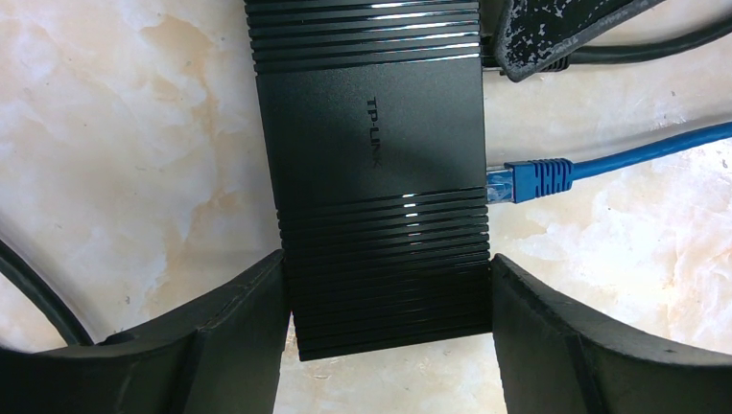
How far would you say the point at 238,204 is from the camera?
0.149 m

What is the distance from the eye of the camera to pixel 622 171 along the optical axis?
0.518ft

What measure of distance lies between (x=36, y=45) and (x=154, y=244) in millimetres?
71

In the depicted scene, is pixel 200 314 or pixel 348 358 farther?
pixel 348 358

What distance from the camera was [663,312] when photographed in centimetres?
17.3

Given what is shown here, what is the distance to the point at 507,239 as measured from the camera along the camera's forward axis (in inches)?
6.29

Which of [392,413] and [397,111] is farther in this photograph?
[392,413]

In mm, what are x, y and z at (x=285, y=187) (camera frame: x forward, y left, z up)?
(123, 23, 6)

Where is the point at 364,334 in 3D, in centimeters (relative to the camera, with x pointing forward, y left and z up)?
(13.2, 0.0, -4.1)

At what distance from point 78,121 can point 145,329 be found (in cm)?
9.1

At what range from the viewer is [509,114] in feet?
0.491

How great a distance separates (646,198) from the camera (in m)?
0.161

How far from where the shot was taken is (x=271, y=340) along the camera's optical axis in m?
0.121

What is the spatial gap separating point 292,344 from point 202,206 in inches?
2.45

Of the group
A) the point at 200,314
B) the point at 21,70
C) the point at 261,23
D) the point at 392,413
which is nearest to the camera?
the point at 200,314

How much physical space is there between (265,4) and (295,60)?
0.016m

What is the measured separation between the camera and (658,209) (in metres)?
0.162

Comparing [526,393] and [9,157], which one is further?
[9,157]

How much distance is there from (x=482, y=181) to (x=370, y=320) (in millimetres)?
56

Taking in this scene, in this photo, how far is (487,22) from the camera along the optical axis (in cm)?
14.0

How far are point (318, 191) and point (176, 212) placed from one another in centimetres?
5.8

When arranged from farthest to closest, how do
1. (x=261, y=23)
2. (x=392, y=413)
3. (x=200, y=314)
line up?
(x=392, y=413), (x=261, y=23), (x=200, y=314)

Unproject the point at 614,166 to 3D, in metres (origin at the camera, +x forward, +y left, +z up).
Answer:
(0.150, -0.093, 0.015)
